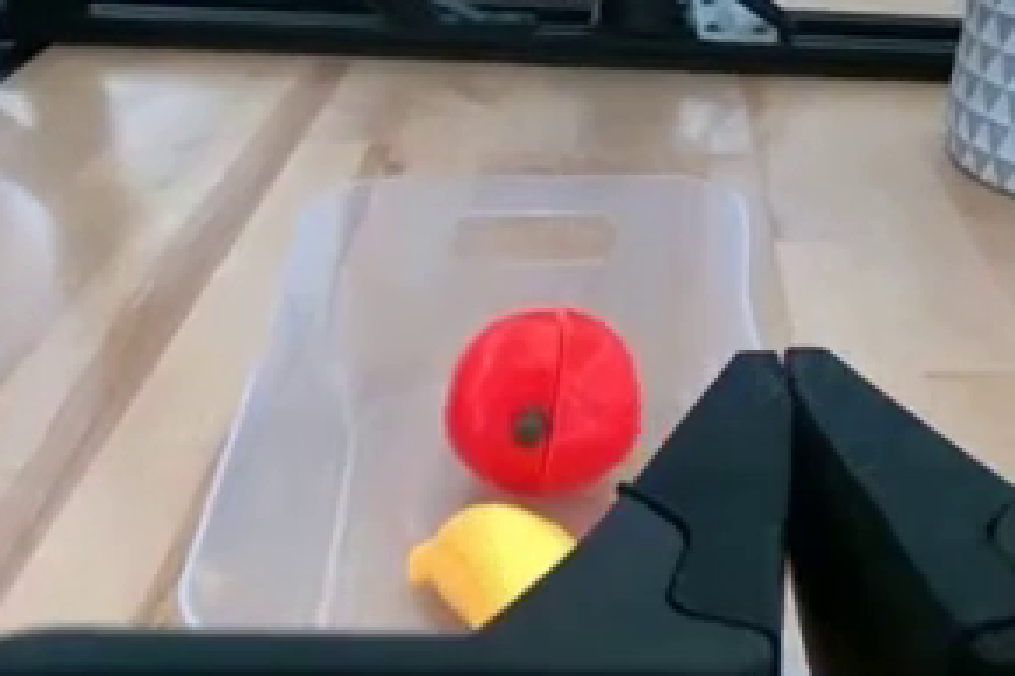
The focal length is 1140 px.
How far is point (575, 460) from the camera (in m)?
0.334
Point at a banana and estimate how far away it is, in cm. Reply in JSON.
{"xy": [495, 548], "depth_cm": 29.5}
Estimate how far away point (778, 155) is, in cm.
60.6
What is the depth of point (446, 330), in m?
0.437
